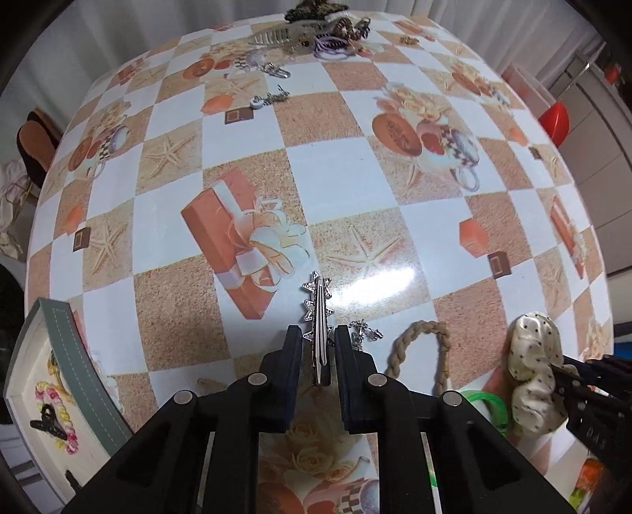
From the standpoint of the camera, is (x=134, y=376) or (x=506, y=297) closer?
(x=134, y=376)

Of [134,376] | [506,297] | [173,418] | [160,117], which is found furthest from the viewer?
[160,117]

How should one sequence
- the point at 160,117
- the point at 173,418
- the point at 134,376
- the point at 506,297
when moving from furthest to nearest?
the point at 160,117, the point at 506,297, the point at 134,376, the point at 173,418

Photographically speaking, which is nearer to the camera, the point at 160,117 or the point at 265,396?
the point at 265,396

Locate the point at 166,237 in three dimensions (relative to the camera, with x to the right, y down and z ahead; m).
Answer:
(-0.104, -0.022, 0.141)

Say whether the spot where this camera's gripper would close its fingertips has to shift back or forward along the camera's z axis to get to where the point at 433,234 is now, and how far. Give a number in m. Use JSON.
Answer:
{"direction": "forward", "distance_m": 0.022}

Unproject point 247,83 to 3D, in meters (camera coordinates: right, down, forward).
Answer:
(-0.070, -0.183, 0.181)

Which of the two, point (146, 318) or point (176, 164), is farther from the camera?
point (176, 164)

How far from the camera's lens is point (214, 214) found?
14.7cm

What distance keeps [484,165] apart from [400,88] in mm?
116

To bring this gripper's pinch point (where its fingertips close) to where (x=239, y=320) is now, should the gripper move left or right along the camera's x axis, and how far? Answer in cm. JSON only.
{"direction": "left", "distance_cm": 4.6}

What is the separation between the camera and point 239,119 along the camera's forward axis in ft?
0.55

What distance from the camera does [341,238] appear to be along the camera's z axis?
0.15 meters

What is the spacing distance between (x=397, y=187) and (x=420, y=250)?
0.05 meters

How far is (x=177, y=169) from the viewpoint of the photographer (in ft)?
0.50

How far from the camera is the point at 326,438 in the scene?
0.392 feet

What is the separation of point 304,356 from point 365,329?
0.126 ft

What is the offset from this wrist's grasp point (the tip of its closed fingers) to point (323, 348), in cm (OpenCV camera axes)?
(0.3, 0.7, -0.6)

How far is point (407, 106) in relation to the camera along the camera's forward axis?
184mm

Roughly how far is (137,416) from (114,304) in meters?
0.08

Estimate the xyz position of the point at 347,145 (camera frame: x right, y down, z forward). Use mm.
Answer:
(21, -93, 166)

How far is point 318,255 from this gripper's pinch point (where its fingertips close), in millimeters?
45

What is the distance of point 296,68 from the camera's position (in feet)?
0.62

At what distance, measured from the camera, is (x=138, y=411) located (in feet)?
0.37

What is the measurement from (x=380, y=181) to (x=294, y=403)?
14.7 cm

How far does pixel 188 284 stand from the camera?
0.445 ft

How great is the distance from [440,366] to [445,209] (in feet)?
0.36
